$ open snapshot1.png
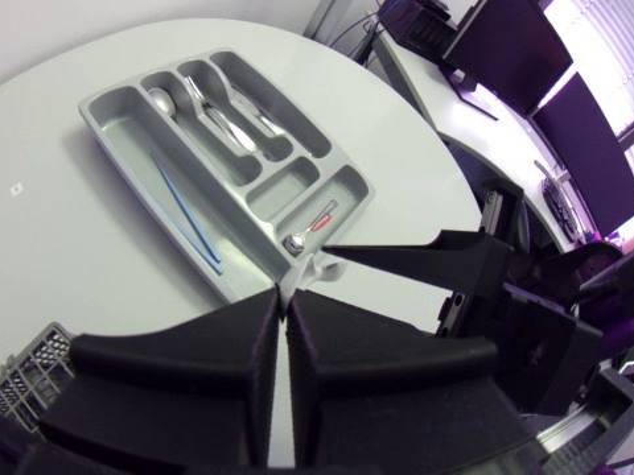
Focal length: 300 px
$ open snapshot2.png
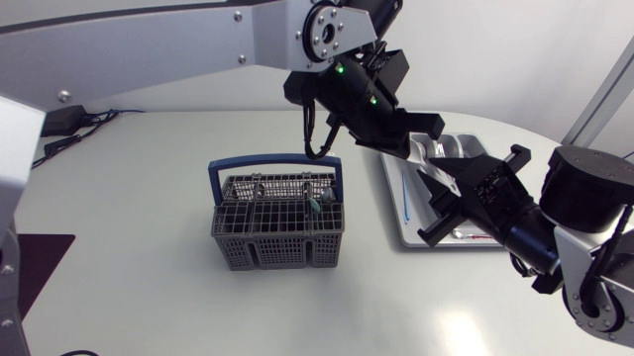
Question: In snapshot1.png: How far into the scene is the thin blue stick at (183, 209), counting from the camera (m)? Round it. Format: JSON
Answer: {"result_m": 0.34}

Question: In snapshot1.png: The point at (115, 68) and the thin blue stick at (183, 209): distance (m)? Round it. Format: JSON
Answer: {"result_m": 0.31}

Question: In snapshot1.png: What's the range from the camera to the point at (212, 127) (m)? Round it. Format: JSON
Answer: {"result_m": 0.38}

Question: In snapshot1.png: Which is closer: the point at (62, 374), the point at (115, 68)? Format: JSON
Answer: {"result": "point at (62, 374)"}

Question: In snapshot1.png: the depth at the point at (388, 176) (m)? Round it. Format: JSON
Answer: {"result_m": 0.55}

